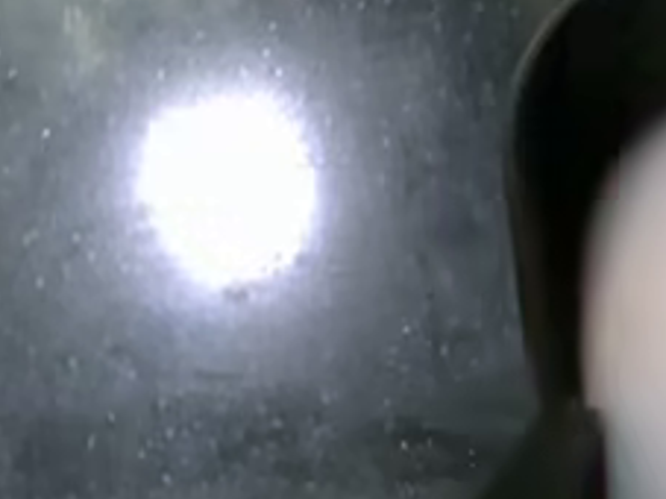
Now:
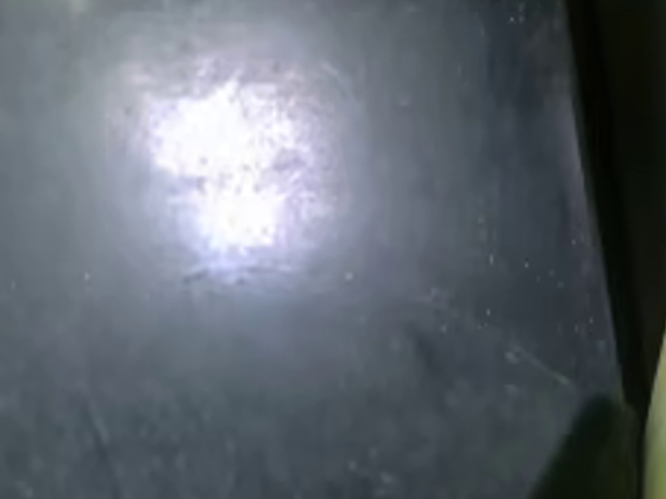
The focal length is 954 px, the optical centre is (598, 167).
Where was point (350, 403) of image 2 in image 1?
out of view
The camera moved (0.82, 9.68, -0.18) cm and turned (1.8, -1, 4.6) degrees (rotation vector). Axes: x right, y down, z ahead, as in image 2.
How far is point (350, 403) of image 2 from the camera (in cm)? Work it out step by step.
In image 1: out of view, so can't triangulate
Estimated depth ≈ 19.7 cm
